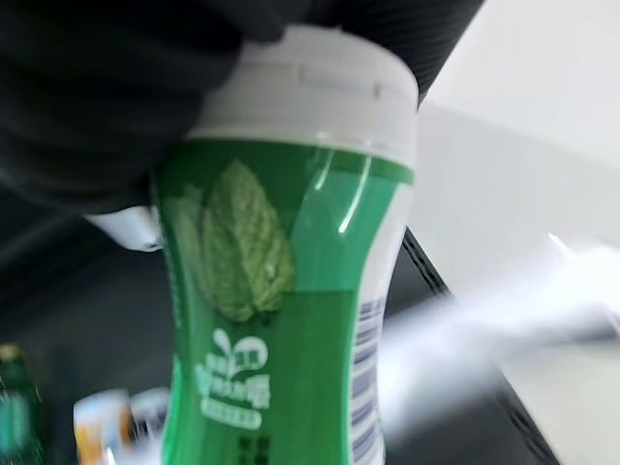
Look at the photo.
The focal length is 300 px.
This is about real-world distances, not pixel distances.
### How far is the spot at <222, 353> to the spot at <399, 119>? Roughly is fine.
About 60 mm.

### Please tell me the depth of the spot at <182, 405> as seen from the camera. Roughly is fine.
About 67 mm.

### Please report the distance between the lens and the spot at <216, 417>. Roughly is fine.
About 62 mm.

